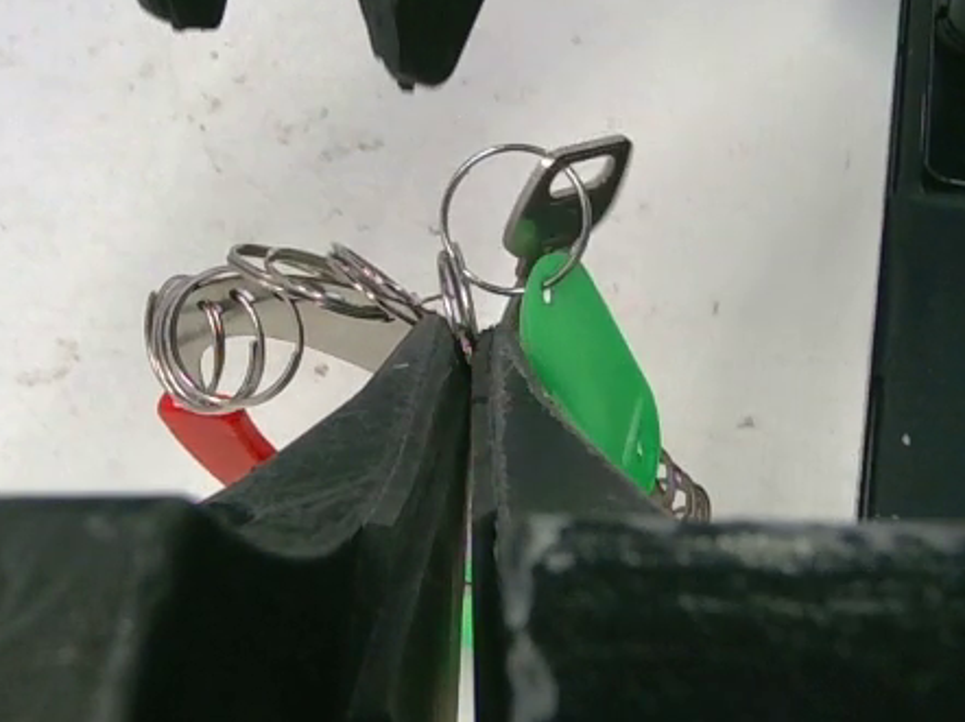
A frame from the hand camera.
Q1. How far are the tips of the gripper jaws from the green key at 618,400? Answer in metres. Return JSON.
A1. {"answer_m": 0.030}

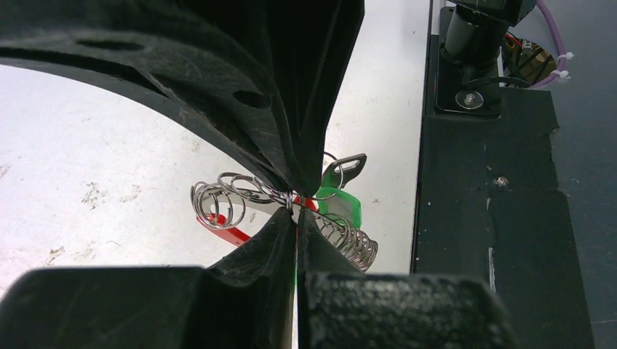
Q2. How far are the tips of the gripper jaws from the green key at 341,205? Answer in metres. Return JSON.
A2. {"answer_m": 0.025}

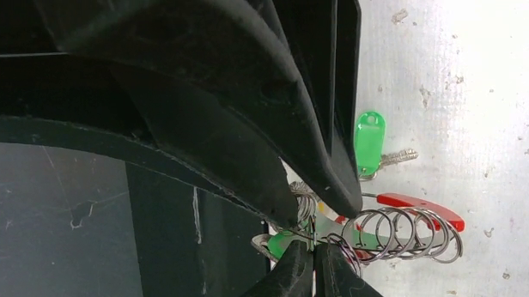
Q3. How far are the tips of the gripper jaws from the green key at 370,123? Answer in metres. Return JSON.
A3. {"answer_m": 0.162}

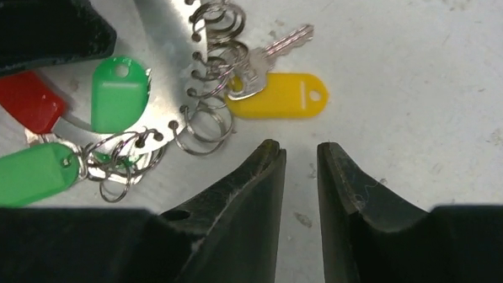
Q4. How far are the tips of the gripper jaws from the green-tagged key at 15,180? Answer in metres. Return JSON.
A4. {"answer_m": 0.119}

